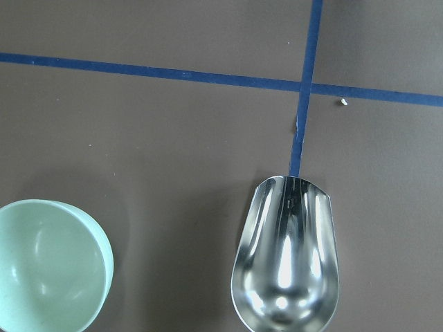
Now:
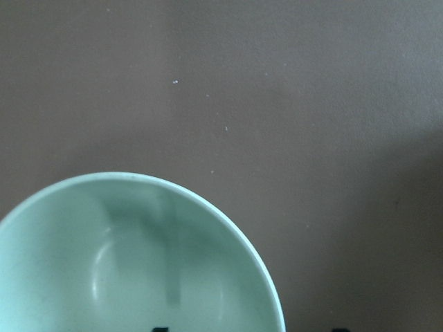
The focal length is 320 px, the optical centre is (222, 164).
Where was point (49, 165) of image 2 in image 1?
[18, 180]
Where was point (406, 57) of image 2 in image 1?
[208, 147]
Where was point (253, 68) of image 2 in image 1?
[130, 142]
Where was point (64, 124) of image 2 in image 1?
[27, 159]
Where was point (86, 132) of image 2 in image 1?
[38, 165]
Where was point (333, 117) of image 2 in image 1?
[168, 174]
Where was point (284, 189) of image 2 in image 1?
[139, 208]
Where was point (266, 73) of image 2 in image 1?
[136, 146]
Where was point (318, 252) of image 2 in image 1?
[153, 242]
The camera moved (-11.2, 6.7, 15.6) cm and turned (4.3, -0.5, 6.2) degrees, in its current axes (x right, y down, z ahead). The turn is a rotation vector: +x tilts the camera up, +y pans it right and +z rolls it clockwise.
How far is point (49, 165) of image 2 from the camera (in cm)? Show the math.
Same point in image 1: (18, 180)
Lens distortion: small
Without the rotation = (18, 180) rotated by (-4.3, 0.5, -6.2) degrees = (24, 226)
Shift in y = 226 - 165 = 61 px
Pixels from centre = 226 - 164 = 62 px
Depth = (focal length · move down - pixels from centre · move ahead) / shift = (320 · 6.7 - 62 · 15.6) / 61 = (2144 - 967.2) / 61 = 1176.8 / 61 = 19.3 cm
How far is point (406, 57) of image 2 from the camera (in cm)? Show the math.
Same point in image 1: (208, 147)
Lens distortion: small
Without the rotation = (208, 147) rotated by (-4.3, 0.5, -6.2) degrees = (210, 172)
Shift in x = 210 - 406 = -196 px
Pixels from centre = 210 - 222 = -12 px
Depth = (focal length · move right - pixels from centre · move ahead) / shift = (320 · (-11.2) - (-12) · 15.6) / (-196) = (-3584 - (-187.2)) / (-196) = -3396.8 / (-196) = 17.3 cm
